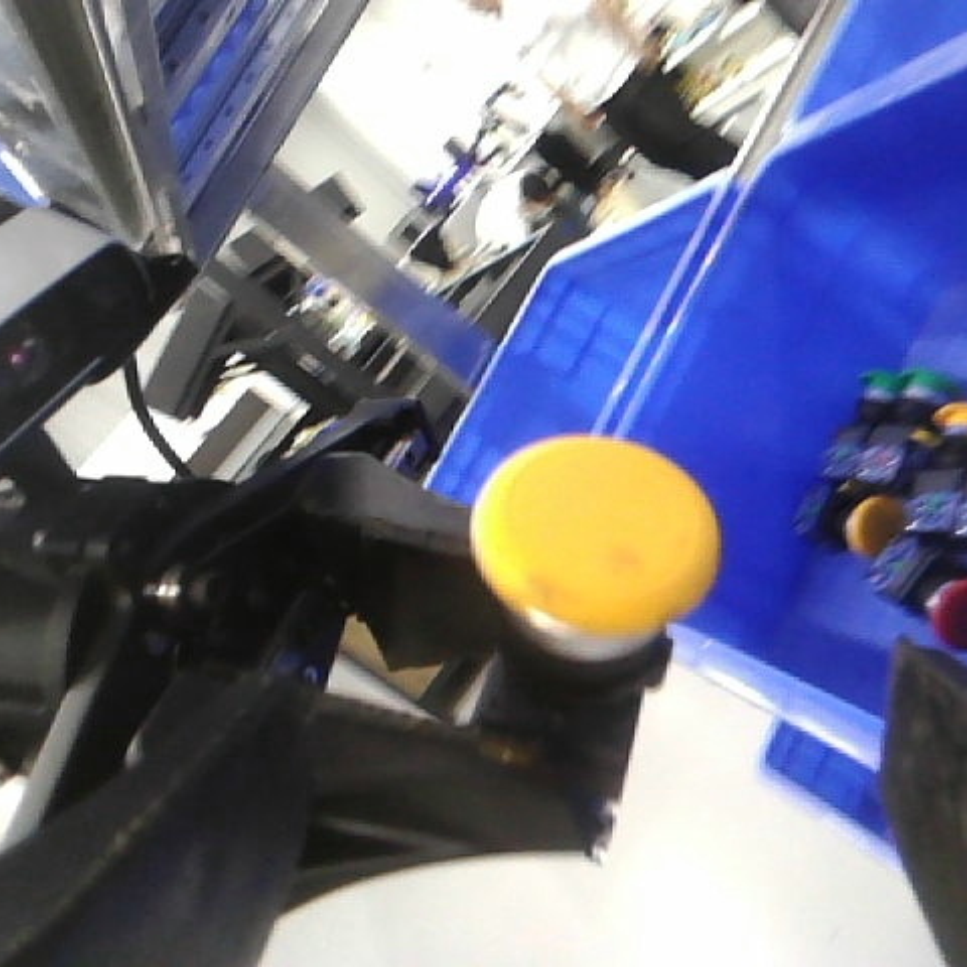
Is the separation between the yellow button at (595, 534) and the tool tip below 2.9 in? Yes
